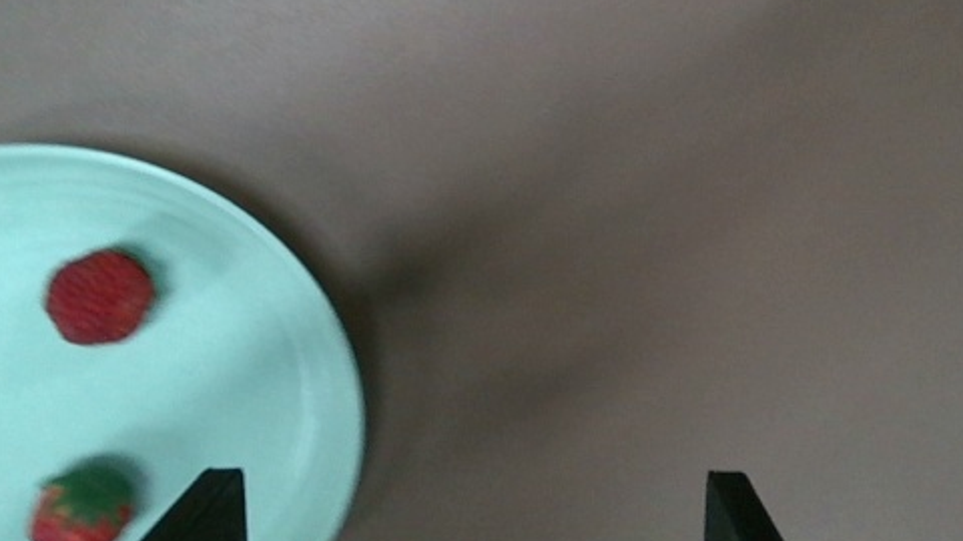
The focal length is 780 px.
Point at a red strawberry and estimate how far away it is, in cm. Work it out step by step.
Location: (101, 295)
Opposite edges: (83, 256), (117, 340)
Size in pixels = sqrt((117 - 83)**2 + (340 - 256)**2) = 91 px
Real size ~ 2.9 cm
Depth = focal length * real size / size in pixels = 780 * 2.9 / 91 = 24.9 cm
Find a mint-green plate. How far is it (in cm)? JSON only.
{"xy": [237, 369], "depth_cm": 28.5}
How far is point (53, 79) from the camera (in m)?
0.262
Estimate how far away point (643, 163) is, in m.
0.310
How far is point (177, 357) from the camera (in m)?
0.281
